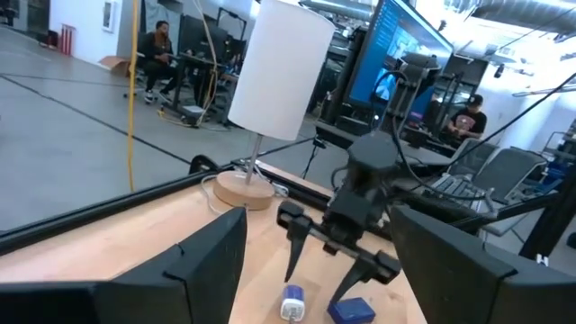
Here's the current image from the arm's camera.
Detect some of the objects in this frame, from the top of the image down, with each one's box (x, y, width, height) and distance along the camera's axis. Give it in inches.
1. white table lamp: [214, 0, 121, 210]; 21.3 in
2. black computer monitor: [345, 0, 108, 120]; 43.3 in
3. large monitor: [178, 15, 51, 47]; 170.5 in
4. black desk: [164, 53, 61, 59]; 182.3 in
5. cardboard box: [99, 56, 31, 20]; 226.8 in
6. gray office chair: [473, 148, 74, 56]; 67.8 in

